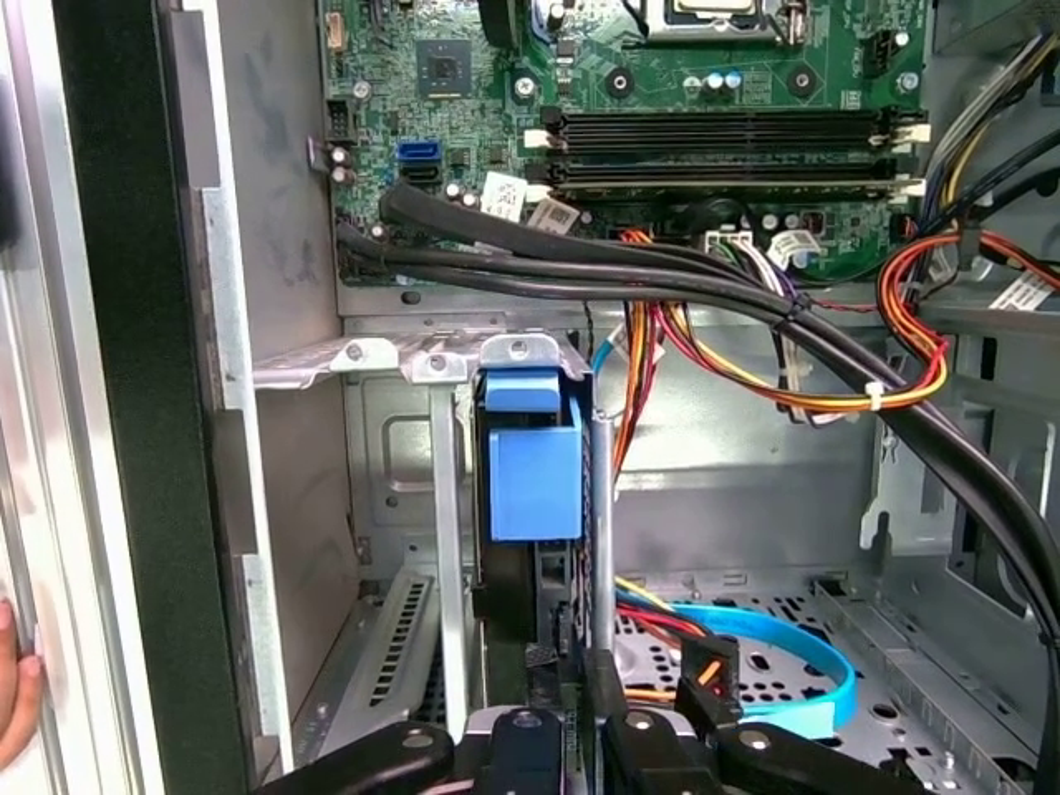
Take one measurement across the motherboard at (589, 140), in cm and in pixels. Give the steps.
Physical span ≈ 23.5 cm
Endpoints: (328, 140), (921, 140)
Span in pixels = 921 − 328 = 593 px
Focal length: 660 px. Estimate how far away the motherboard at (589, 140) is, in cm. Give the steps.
Distance from the camera = focal length × physical span ÷ span in pixels = 660 × 23.5 ÷ 593 = 26.2 cm
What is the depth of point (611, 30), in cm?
26.2
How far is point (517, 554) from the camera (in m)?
0.16
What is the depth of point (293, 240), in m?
0.23
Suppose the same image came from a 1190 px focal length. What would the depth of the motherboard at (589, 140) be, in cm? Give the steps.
Distance from the camera = focal length × physical span ÷ span in pixels = 1190 × 23.5 ÷ 593 = 47.2 cm
